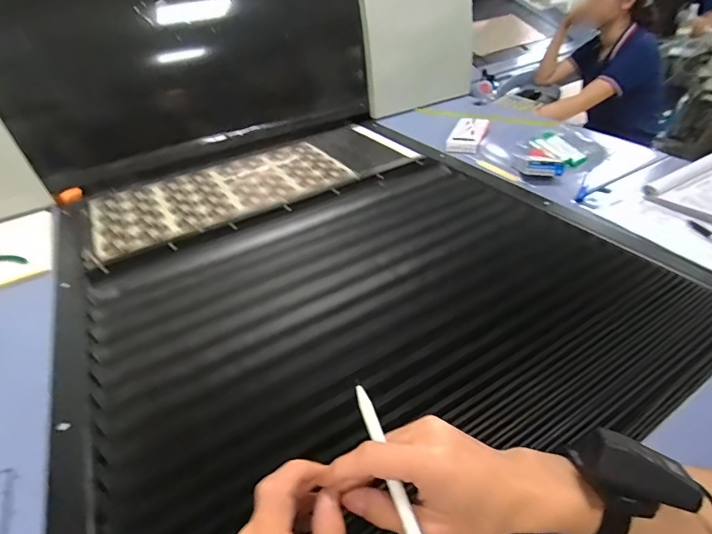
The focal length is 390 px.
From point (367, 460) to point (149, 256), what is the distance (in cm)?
56.2

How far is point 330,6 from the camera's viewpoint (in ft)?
3.389

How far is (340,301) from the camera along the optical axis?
1.822 feet

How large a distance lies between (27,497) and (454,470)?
0.390 metres

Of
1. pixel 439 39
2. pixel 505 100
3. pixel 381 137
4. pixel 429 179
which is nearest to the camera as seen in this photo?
pixel 429 179

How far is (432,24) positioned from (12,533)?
1.313 m

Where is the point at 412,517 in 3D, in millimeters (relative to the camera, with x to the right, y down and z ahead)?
(36, 162, 249)

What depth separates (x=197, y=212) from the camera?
74.5 centimetres

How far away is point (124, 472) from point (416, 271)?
42.4 cm

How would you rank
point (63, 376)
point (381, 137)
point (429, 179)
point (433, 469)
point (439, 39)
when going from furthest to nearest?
1. point (439, 39)
2. point (381, 137)
3. point (429, 179)
4. point (63, 376)
5. point (433, 469)

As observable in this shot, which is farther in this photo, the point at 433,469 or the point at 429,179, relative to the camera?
the point at 429,179

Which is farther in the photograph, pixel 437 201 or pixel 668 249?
pixel 437 201

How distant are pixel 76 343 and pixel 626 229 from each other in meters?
0.814

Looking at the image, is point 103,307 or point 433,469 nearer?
point 433,469

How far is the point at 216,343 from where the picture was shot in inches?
19.97

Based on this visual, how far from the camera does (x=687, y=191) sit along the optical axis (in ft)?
2.149

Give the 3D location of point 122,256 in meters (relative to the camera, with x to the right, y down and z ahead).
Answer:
(-0.398, -0.019, 0.658)

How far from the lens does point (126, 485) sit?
36.2 cm

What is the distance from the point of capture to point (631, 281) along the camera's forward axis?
1.724 ft

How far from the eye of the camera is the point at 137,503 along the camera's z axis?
350 mm

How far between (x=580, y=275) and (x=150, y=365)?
1.950 feet

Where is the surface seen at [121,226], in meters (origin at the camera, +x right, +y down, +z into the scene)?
(-0.440, -0.077, 0.723)

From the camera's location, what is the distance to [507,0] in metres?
2.063
